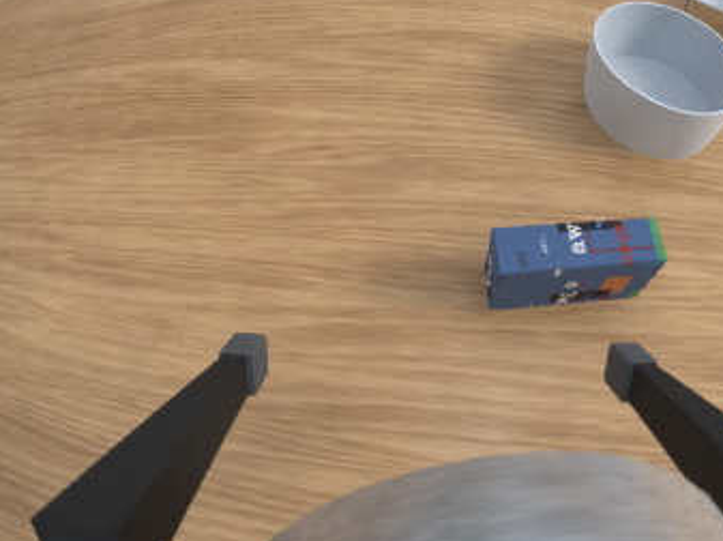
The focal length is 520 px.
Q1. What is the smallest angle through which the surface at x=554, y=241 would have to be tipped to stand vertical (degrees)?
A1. 90°

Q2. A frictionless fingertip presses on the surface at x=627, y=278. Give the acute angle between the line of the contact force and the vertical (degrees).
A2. 90°

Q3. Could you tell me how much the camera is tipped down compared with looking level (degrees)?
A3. 64°

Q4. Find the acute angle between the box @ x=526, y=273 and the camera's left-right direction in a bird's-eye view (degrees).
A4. 1°

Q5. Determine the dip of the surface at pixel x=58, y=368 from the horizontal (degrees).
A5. 0°

